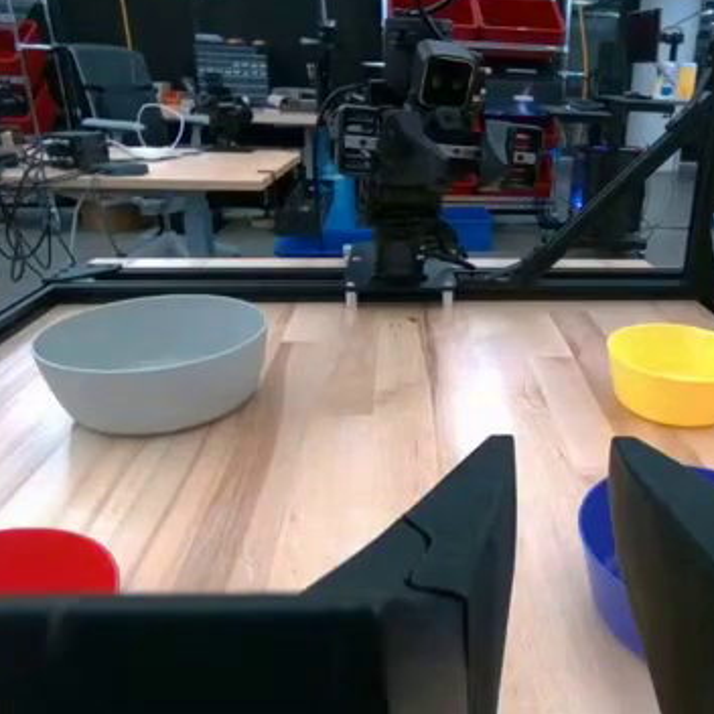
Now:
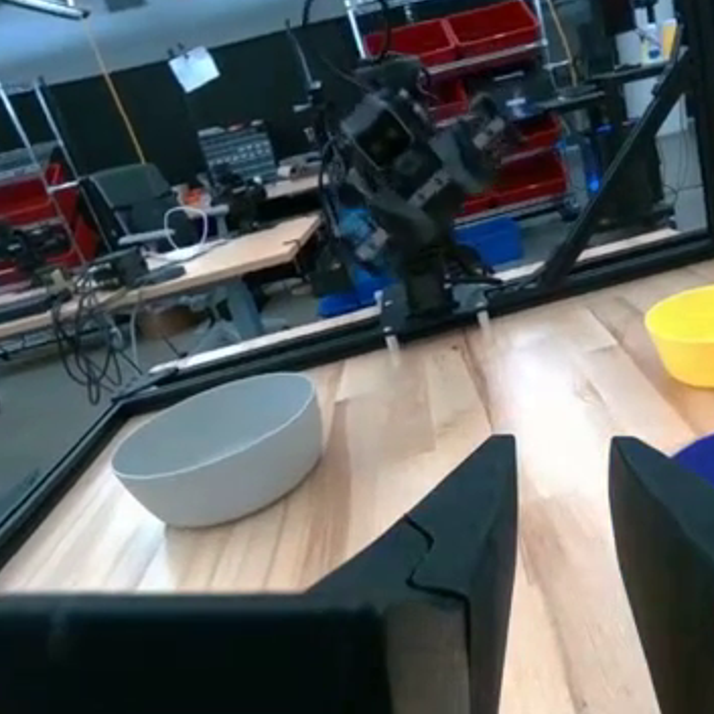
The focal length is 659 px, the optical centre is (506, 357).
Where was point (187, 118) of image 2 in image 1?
[187, 17]
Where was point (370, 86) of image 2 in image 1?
[397, 36]
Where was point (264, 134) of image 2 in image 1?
[264, 57]
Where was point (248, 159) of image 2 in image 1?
[241, 77]
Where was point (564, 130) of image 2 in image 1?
[562, 140]
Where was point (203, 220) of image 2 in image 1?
[180, 124]
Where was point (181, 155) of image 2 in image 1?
[171, 52]
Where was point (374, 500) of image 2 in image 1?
[300, 448]
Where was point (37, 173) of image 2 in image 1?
[10, 25]
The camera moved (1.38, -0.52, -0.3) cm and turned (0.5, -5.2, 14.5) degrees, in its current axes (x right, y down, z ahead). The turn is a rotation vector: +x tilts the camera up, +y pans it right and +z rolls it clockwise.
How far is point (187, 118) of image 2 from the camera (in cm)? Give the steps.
Same point in image 1: (187, 17)
Lens distortion: small
With the camera's turn undone = (187, 17) rotated by (-0.5, 5.2, -14.5) degrees = (189, 118)
Disparity in x = 189 - 187 = 2 px, too small to triangulate
Depth ~ 363.4 cm
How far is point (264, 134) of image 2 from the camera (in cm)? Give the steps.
Same point in image 1: (264, 57)
Lens distortion: small
With the camera's turn undone = (264, 57) rotated by (-0.5, 5.2, -14.5) degrees = (267, 134)
Disparity in x = 267 - 264 = 3 px, too small to triangulate
Depth ~ 365.6 cm
